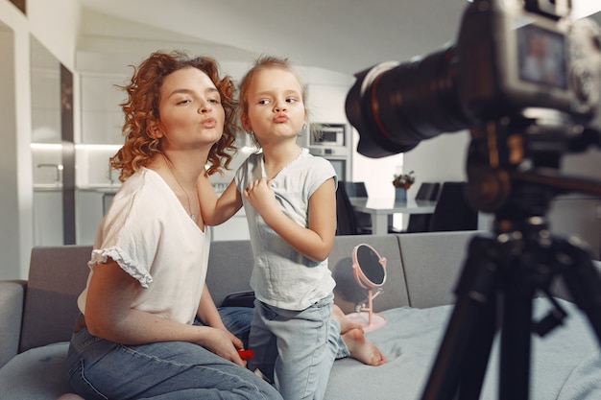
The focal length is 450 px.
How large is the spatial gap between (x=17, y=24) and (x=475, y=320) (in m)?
3.56

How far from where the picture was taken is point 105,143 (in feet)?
16.8

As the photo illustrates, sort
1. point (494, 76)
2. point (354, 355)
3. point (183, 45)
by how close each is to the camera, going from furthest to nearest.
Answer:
point (183, 45) → point (354, 355) → point (494, 76)

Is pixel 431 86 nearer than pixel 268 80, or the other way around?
pixel 431 86

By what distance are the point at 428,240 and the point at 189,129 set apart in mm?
1162

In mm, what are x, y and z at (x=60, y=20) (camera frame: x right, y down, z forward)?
(-2277, -1700, 4301)

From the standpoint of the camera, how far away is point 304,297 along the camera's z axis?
1058 mm

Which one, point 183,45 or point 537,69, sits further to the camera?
point 183,45

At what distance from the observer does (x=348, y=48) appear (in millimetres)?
4785

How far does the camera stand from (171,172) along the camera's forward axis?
106 cm

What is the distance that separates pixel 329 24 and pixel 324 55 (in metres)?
0.97

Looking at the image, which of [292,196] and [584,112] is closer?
[584,112]

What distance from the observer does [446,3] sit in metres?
3.30

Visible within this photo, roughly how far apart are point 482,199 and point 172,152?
78 centimetres

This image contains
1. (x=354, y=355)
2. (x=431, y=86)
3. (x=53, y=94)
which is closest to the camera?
(x=431, y=86)

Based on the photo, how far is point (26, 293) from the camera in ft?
4.66

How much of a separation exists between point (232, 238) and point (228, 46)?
2.69 metres

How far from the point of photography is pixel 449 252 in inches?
72.3

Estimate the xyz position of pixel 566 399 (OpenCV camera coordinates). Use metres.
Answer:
(0.63, 0.47, 1.08)

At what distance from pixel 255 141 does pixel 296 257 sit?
40 centimetres

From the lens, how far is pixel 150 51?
19.5 feet

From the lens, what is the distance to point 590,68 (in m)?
0.44

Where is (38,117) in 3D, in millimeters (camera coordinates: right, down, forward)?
(-2054, -648, 3566)
